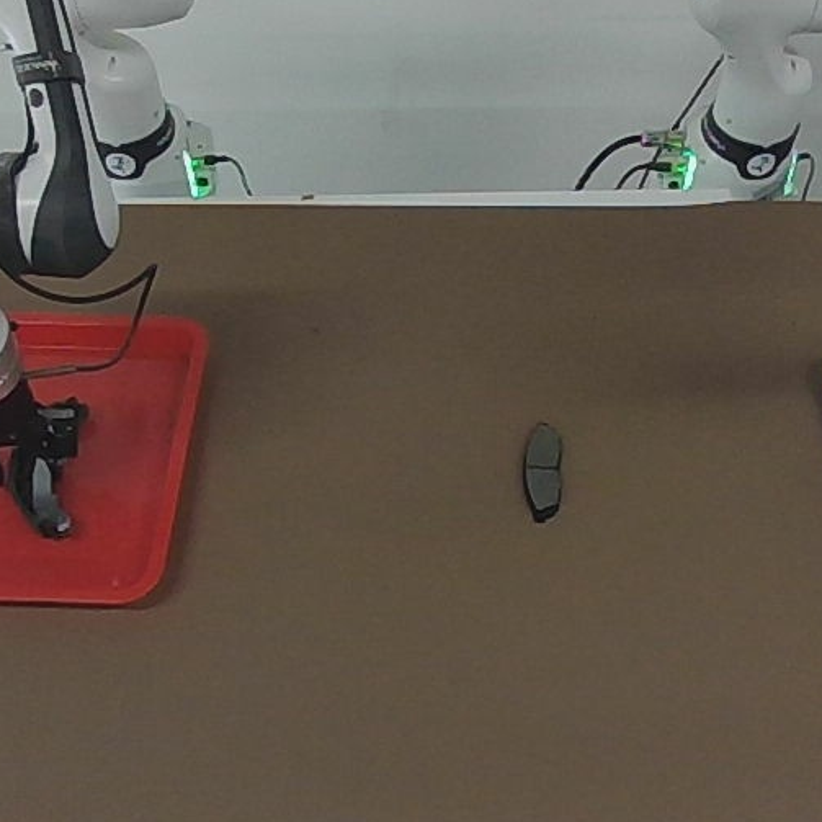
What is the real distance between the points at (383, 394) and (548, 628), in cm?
30.9
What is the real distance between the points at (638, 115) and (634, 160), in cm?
55.0
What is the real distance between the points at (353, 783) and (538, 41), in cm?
136.1
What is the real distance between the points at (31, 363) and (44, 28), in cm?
43.0
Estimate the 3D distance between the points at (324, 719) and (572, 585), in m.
0.260
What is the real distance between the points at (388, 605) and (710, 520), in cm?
33.0
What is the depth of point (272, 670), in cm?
89.8
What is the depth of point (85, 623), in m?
0.919
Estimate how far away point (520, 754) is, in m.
0.860
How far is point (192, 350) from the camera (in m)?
1.085
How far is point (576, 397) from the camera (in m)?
1.081
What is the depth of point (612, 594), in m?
0.945
